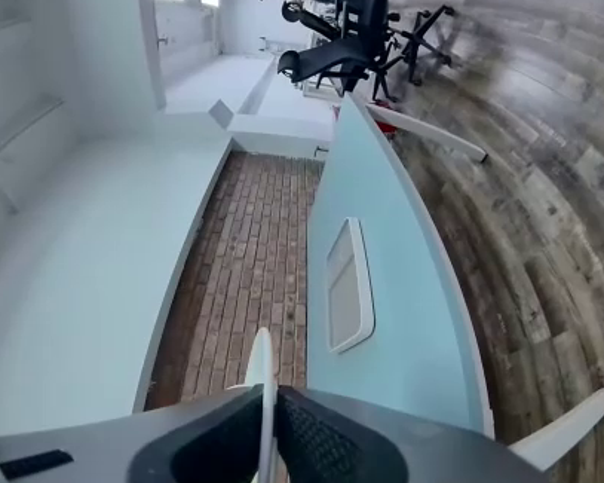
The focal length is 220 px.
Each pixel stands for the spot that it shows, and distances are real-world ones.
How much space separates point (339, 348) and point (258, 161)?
1.791 meters

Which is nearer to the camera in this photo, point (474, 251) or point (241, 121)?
point (474, 251)

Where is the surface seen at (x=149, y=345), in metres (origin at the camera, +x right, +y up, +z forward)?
(-0.621, -0.407, 0.721)

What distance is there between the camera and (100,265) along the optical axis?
0.897m

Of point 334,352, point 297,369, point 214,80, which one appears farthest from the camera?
point 214,80

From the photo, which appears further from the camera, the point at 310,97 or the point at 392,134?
the point at 310,97

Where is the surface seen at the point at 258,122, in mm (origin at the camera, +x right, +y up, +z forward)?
(-381, 1136, 2045)

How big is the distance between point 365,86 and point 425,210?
3.001m

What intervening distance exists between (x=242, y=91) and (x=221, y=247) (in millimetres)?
2649

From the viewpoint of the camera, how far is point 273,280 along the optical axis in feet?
3.912

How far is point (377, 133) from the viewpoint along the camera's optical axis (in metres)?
0.617

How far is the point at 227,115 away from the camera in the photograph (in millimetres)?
1982

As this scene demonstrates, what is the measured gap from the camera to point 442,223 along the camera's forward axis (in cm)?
129.6

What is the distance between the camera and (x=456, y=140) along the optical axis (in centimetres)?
97.7

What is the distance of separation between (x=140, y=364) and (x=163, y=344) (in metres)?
0.188

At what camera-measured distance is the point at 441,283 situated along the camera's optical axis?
0.937 ft

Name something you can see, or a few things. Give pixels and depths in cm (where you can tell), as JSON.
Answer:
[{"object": "plate", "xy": [258, 361]}, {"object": "table", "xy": [396, 281], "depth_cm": 38.9}]

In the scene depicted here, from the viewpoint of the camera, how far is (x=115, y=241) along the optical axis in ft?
3.302
